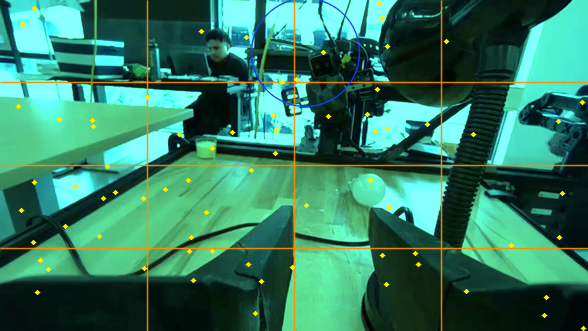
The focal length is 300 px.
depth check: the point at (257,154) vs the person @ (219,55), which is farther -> the person @ (219,55)
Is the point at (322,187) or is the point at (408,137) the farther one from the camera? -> the point at (408,137)
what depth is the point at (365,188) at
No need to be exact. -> roughly 54 centimetres
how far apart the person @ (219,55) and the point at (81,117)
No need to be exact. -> roughly 166 centimetres
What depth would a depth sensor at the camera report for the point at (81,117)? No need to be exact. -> roughly 82 centimetres
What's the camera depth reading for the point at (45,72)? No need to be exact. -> roughly 216 centimetres
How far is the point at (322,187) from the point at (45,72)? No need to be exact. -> roughly 256 centimetres
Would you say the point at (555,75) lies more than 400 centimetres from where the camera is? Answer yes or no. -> no
